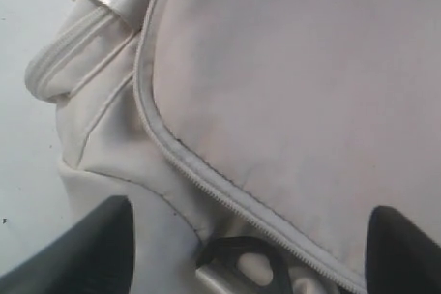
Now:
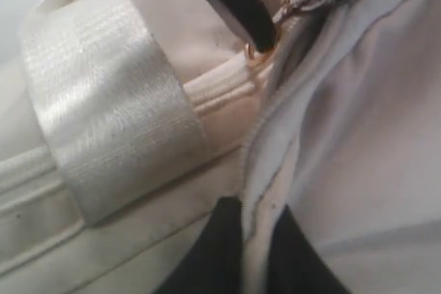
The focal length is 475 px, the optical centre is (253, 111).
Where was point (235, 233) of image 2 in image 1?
on the gripper
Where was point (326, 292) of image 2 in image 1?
on the gripper
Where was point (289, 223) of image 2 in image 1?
on the gripper
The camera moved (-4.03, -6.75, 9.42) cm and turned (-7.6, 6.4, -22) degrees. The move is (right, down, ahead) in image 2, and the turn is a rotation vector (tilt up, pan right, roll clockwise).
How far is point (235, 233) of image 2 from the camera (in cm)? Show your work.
Same point in image 1: it moves with the camera, so can't triangulate
Depth ≈ 9.8 cm
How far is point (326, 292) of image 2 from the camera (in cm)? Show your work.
Same point in image 1: it moves with the camera, so can't triangulate
Depth ≈ 7.9 cm
